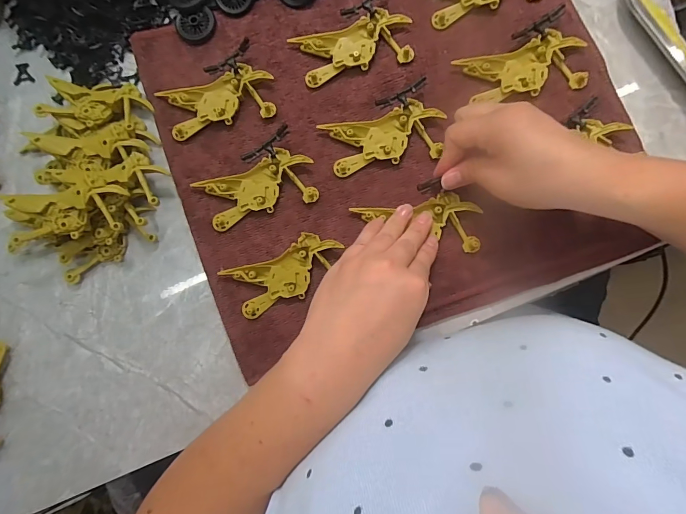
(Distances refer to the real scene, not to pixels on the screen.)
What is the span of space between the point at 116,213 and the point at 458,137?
0.953 ft

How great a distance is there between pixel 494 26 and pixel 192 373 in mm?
412

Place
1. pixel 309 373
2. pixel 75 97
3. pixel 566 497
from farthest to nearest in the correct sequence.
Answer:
pixel 75 97 > pixel 309 373 > pixel 566 497

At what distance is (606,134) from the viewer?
32.1 cm

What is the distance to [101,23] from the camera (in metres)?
0.33

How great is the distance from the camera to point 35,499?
33.6 cm

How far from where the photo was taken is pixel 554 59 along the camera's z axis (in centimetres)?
32.6

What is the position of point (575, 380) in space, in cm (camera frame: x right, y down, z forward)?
(13.1, 6.9, 22.5)

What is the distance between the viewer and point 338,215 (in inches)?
13.13

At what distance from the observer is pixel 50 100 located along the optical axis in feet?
1.13

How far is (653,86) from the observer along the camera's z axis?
0.34 metres

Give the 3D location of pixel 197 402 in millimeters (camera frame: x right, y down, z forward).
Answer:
(-133, 131, 340)

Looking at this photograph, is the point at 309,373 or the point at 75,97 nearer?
the point at 309,373

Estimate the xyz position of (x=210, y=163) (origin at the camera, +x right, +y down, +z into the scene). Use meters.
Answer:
(-0.123, -0.087, 0.337)

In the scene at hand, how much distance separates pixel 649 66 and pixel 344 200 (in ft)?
0.95

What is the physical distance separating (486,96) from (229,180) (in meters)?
0.24

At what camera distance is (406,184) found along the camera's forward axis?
334 mm

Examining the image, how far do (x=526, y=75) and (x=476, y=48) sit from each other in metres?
0.05

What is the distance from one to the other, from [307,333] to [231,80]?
0.24 m

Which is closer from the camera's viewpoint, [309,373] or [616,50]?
[309,373]

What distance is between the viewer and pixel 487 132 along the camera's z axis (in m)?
0.26

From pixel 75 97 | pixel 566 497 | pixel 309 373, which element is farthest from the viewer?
pixel 75 97

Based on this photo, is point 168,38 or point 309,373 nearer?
point 309,373
